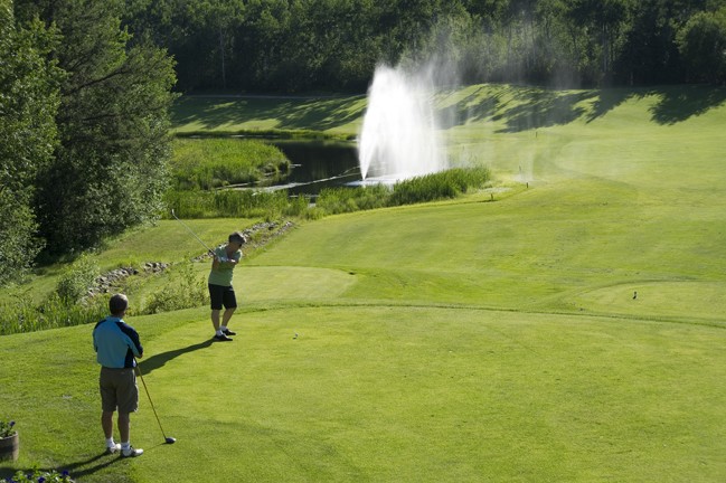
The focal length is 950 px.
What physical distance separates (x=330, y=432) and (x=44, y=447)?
3776mm

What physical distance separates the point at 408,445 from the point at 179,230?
34.7 m

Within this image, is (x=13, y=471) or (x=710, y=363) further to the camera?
(x=710, y=363)

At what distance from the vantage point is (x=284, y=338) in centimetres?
1756

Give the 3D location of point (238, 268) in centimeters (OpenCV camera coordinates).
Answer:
(-389, 86, 2988)

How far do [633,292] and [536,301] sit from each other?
2629 millimetres

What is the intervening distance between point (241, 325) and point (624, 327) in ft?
25.0

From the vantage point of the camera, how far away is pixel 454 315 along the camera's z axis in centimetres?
1991

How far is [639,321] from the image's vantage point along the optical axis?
19.9 metres

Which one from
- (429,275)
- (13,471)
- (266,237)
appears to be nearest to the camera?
(13,471)

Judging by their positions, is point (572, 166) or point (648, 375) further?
point (572, 166)

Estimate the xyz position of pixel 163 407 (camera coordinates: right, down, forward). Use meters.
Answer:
(-2.85, 2.38, 13.66)

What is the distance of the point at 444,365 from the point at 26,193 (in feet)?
86.6

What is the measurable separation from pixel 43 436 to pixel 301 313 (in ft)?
25.9

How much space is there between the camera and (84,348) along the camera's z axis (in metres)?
16.8

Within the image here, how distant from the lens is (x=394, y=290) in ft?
90.9

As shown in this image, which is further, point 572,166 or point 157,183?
point 572,166

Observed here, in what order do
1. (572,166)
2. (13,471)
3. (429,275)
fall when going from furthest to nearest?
(572,166)
(429,275)
(13,471)

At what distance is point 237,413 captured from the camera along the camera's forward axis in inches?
521

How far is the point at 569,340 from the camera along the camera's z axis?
1734cm

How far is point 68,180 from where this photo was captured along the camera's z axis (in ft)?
155

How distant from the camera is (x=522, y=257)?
116 ft

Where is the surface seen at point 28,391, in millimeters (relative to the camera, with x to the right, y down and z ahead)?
(-5141, 2313, 14656)
